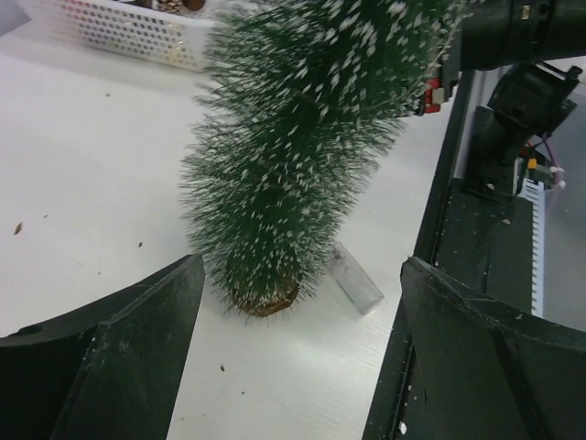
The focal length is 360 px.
From the viewpoint of this photo, the surface at column 476, row 76 is 65.8 cm away.
The distance from the camera to the surface at column 326, row 388 is 33.6 cm.
In this photo, of the surface at column 123, row 275 and the surface at column 482, row 263, the more distant one is the surface at column 482, row 263.
Judging by eye, the surface at column 70, row 213 is 40.4 cm from the camera.
From the camera's viewpoint, the farther of the surface at column 378, row 324 and the surface at column 197, row 56 is the surface at column 197, row 56.
The distance from the surface at column 482, row 263 to the surface at column 70, row 213 is 48.6 cm.
